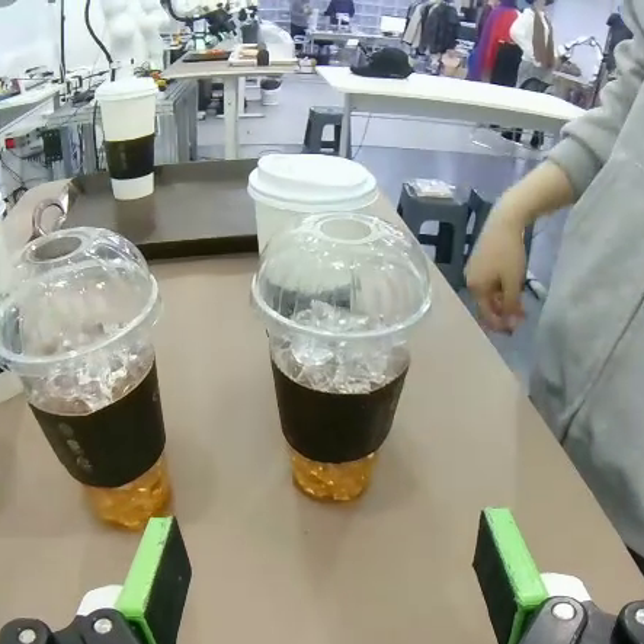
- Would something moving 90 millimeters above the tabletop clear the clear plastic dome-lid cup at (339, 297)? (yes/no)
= No.
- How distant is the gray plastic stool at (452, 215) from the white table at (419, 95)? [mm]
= 569
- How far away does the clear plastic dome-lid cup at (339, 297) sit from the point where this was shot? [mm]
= 236
